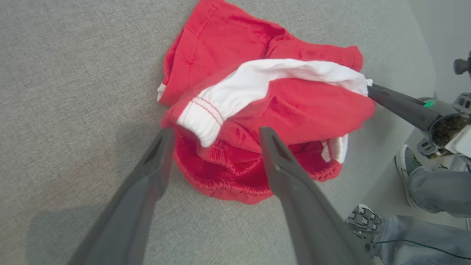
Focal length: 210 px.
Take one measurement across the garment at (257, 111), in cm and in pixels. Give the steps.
Real size: about 16.5 cm
Opposite edges: (165, 75), (347, 146)
Size in the image = sqrt((347 - 165)^2 + (146 - 75)^2) = 195 px
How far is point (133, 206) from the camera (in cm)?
6.5
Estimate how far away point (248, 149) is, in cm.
15.8
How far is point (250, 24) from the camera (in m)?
0.221
